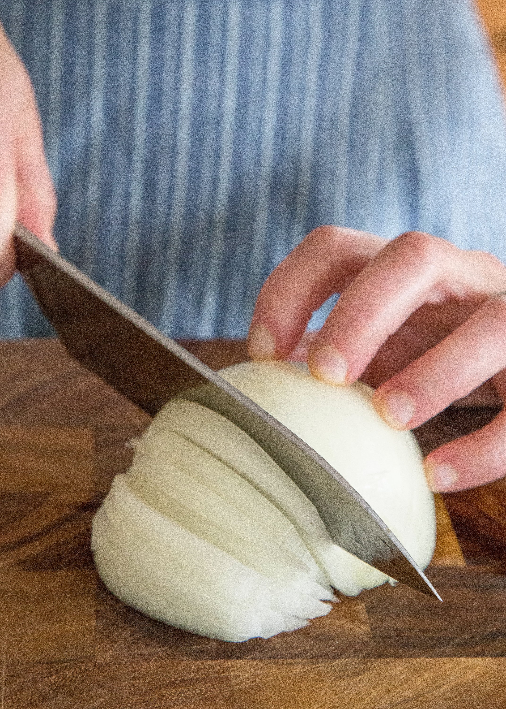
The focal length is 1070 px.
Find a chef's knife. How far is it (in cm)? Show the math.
Position in the image: (195, 381)
Edges: (14, 239), (439, 597)
Apparent size = √((439 − 14)² + (597 − 239)²) = 556 px
Real size ≈ 16.2 cm
Distance from the camera = focal length × real size ÷ apparent size = 1070 × 16.2 ÷ 556 = 31.2 cm
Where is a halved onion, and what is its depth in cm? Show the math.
Position in the image: (251, 510)
Edges: (98, 569), (415, 447)
Apparent size = √((415 − 98)² + (569 − 447)²) = 340 px
Real size ≈ 9.7 cm
Distance from the camera = focal length × real size ÷ apparent size = 1070 × 9.7 ÷ 340 = 30.5 cm
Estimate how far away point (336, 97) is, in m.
0.46
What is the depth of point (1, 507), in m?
0.33
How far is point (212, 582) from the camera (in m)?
0.30
